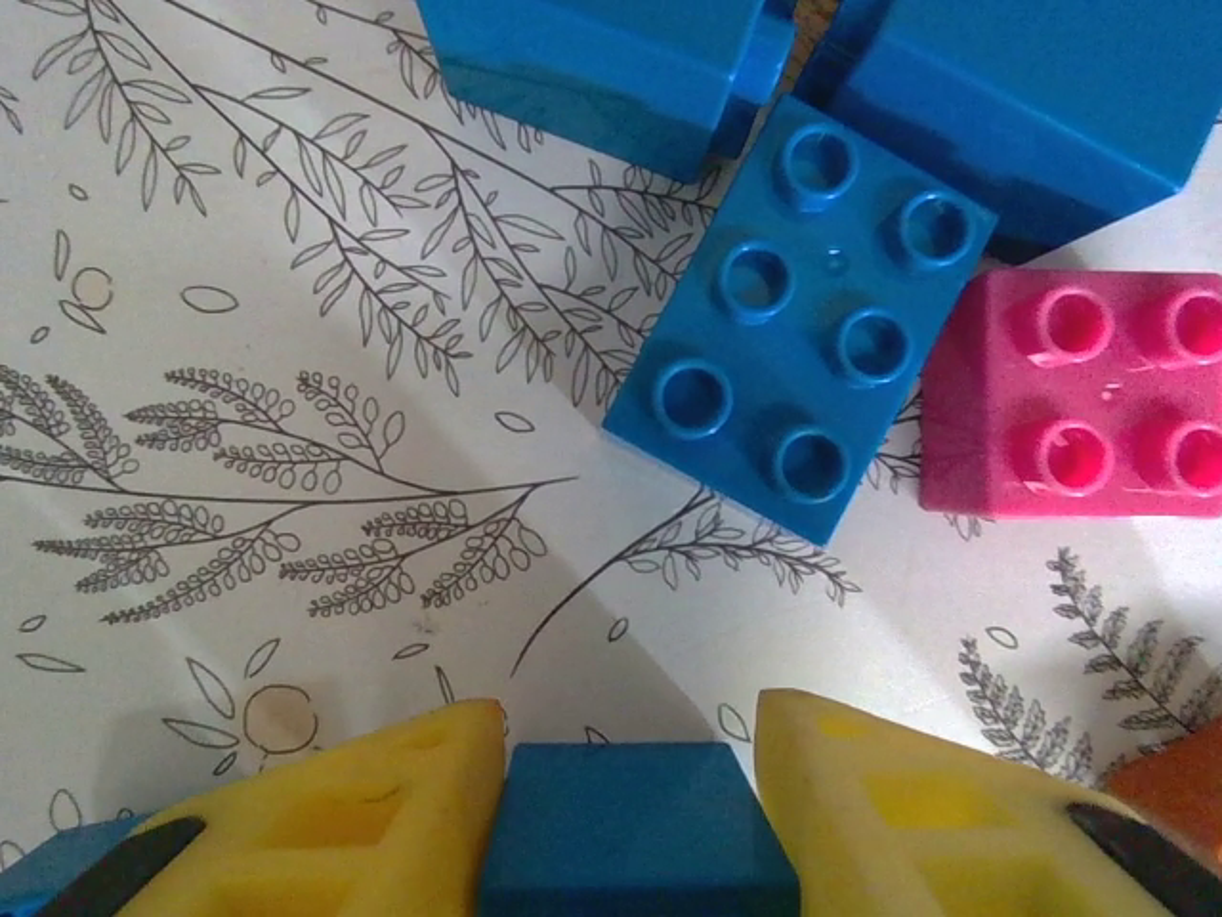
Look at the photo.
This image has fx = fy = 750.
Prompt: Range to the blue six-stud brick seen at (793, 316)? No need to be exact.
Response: Somewhere near 4 inches.

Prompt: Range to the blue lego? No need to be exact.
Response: Somewhere near 3 inches.

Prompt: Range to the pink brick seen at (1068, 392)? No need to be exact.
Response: Somewhere near 4 inches.

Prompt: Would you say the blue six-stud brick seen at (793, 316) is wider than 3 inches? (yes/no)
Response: no

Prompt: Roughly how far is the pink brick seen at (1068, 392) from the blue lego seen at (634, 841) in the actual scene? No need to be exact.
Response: Best guess: 3 inches.

